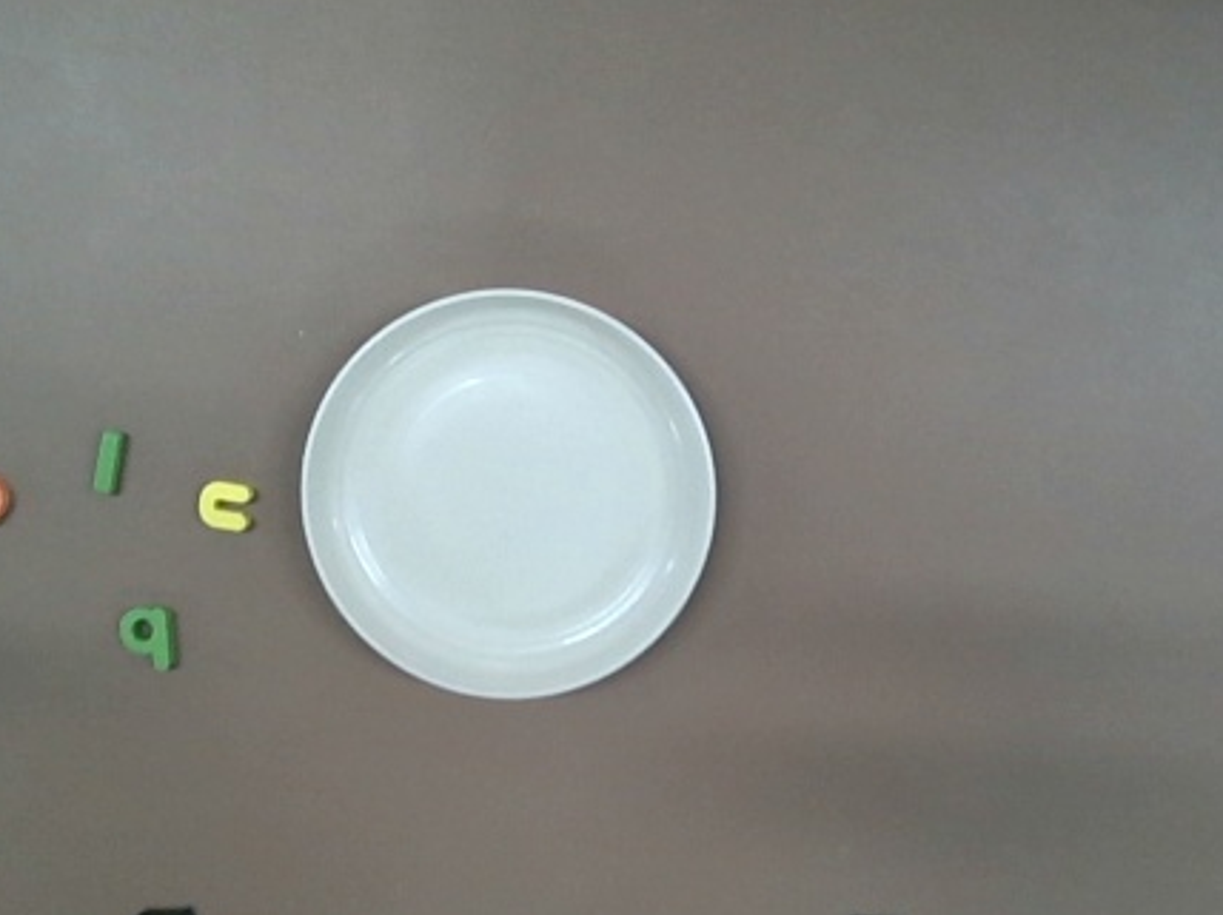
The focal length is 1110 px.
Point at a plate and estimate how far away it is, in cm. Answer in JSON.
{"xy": [506, 471], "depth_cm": 54.5}
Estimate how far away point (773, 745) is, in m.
0.578
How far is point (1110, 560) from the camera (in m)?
0.563
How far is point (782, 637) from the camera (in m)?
0.568
